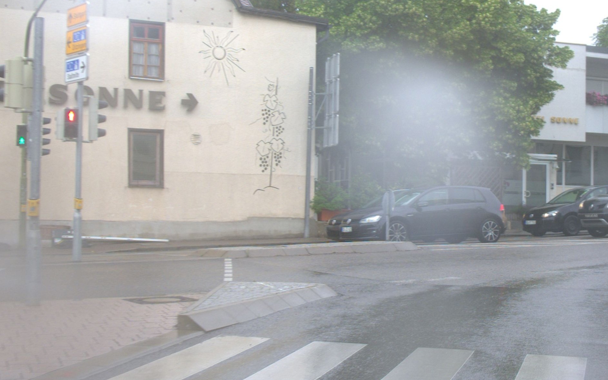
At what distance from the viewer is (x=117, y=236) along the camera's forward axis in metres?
30.5

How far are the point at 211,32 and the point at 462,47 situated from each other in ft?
26.5

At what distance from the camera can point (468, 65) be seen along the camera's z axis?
3566cm

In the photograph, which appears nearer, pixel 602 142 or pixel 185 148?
pixel 185 148

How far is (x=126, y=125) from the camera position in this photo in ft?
101

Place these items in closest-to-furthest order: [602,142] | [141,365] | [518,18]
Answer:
[141,365] → [518,18] → [602,142]

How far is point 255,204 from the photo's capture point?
32.4 m

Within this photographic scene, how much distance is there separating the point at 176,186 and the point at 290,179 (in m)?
3.56

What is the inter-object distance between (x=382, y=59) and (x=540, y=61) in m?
5.52

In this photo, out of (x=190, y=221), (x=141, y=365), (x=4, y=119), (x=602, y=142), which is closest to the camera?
(x=141, y=365)

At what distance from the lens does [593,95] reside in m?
45.1

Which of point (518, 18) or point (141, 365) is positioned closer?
point (141, 365)

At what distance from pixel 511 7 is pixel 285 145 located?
9.14m

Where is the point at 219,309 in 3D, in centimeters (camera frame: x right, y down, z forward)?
(-87, 121, 1134)

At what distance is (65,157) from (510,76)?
15.1 metres

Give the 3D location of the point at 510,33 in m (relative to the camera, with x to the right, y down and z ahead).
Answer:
(6.84, -5.14, 36.53)

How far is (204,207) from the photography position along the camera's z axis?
3173 cm

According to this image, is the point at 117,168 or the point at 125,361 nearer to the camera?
the point at 125,361

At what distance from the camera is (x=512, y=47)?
35.6 metres

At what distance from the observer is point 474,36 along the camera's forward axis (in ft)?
114

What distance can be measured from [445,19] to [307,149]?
6.70 metres

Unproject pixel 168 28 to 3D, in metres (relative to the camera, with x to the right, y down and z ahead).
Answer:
(-3.86, -4.57, 31.49)

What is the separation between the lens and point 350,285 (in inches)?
607
